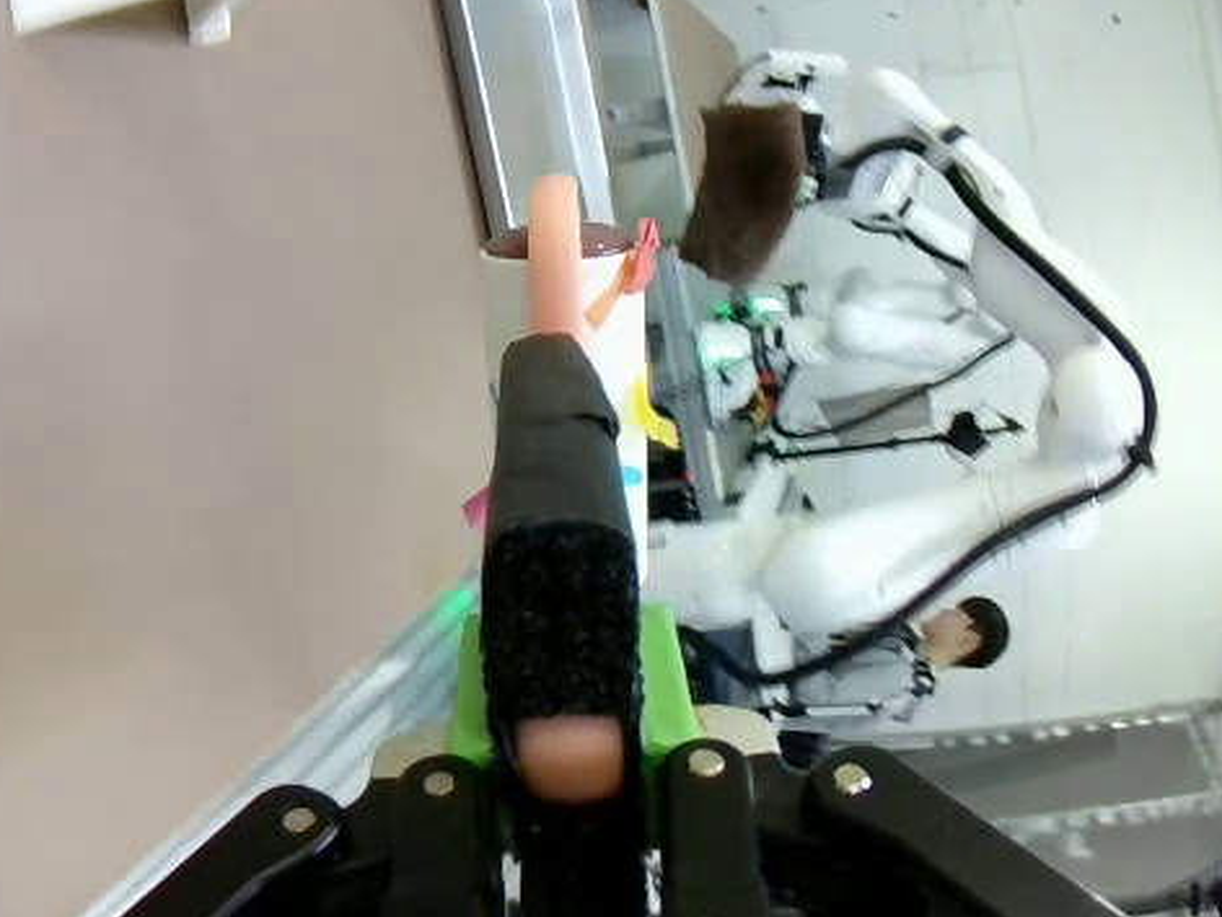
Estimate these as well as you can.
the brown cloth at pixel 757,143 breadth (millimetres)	83
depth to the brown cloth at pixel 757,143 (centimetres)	75
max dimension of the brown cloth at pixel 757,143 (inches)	6
